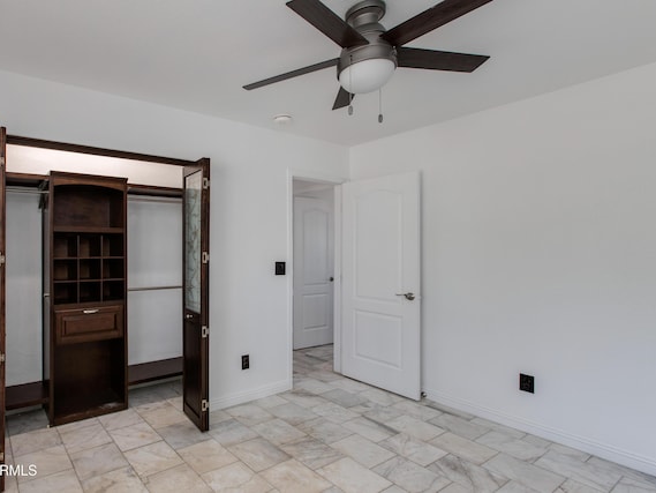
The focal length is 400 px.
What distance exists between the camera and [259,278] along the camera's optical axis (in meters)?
3.67

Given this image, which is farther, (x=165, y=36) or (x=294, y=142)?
(x=294, y=142)

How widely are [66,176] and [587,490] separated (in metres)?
3.98

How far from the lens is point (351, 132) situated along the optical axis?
381cm

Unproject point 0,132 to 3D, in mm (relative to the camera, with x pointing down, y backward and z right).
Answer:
(-608, -2136, -1746)

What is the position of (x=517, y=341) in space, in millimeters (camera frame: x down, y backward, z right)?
(707, -3048, 1414)

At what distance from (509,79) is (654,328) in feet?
5.80

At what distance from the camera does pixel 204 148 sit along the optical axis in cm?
337

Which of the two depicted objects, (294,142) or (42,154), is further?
(294,142)

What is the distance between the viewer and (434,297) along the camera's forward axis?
358 centimetres

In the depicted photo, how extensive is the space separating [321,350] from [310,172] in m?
2.51

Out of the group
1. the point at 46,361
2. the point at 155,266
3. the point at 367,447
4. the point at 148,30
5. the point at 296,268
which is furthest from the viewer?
the point at 296,268

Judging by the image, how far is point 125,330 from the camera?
3.34m

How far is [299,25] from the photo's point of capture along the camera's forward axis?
6.52 ft

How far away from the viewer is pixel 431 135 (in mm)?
3614

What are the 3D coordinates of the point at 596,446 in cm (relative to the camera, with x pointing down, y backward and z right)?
(129, -264, 174)

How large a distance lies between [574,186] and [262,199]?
2.45m

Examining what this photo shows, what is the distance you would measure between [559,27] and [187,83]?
7.26ft

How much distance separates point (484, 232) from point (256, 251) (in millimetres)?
1946

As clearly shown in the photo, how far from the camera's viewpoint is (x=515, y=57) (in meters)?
2.34

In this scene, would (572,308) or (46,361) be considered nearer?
(572,308)

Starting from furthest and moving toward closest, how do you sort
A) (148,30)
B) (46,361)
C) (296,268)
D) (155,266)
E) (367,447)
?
(296,268) → (155,266) → (46,361) → (367,447) → (148,30)

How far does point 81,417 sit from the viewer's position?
10.1ft
